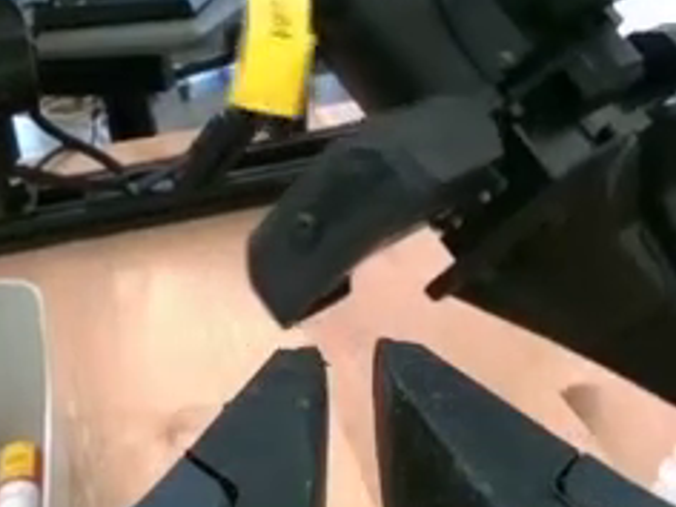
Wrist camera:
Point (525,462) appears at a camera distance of 8 cm.
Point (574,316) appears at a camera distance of 24 cm.
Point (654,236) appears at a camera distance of 23 cm.
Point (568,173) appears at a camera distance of 21 cm.
